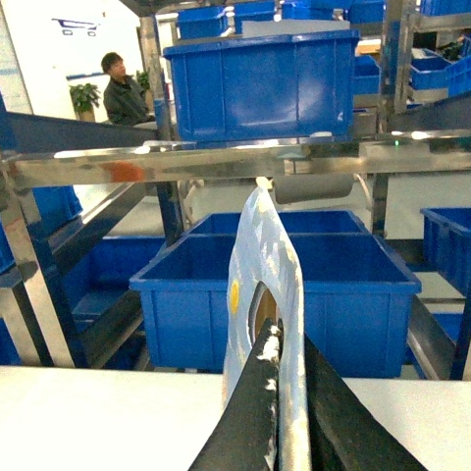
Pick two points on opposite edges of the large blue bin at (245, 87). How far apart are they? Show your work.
Actual size ~ 32.8 cm
Endpoints: (175, 90), (352, 83)
Size in the image = sqrt((352 - 175)**2 + (90 - 83)**2) = 177 px
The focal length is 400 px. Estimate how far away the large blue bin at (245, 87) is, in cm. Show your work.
Depth = focal length * actual size / size in the image = 400 * 32.8 / 177 = 74.1 cm
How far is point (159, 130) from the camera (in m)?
1.150
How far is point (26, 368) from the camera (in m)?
0.672
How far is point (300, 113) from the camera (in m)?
0.736
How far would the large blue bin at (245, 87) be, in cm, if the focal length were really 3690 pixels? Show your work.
Depth = focal length * actual size / size in the image = 3690 * 32.8 / 177 = 683.8 cm
